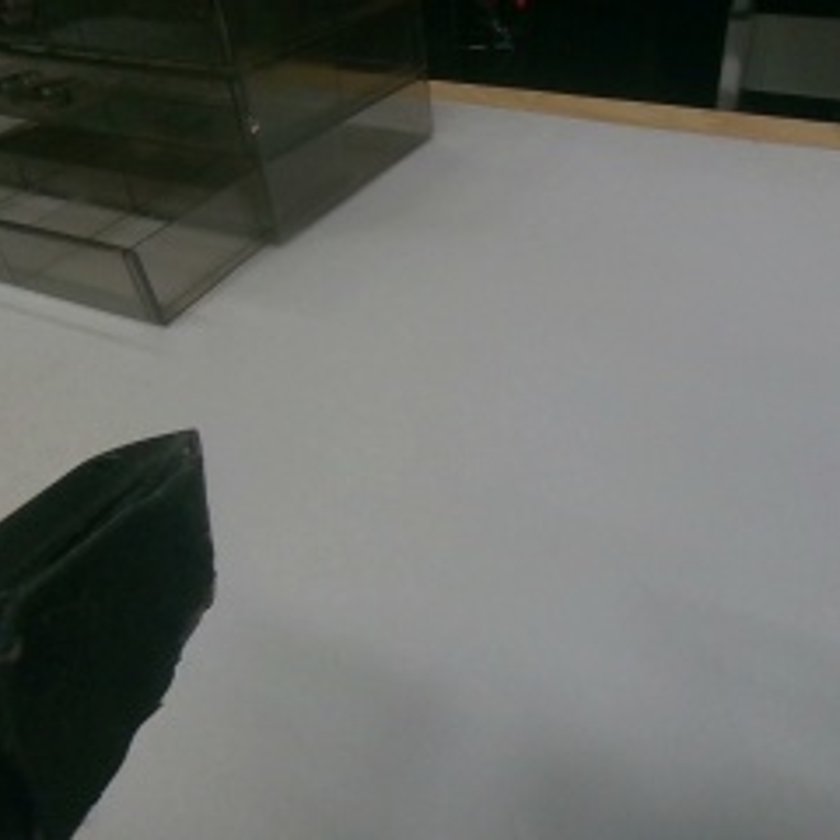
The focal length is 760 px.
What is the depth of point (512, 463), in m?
0.21
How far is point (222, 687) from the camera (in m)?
0.16
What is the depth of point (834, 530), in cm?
19.1
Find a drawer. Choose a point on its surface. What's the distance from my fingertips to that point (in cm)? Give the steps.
Where the fingertips would meet: pixel (559, 463), depth ≈ 11.2 cm
Drawer: pixel (96, 96), depth ≈ 31.0 cm
Forward = object depth - fingertip depth = 31.0 - 11.2 = 19.8 cm
Right of the fingertips ≈ -17.4 cm
Down from the fingertips ≈ -13.9 cm
Distance = sqrt(forward^2 + right^2 + down^2) = sqrt(19.8^2 + (-17.4)^2 + (-13.9)^2) = 29.8 cm
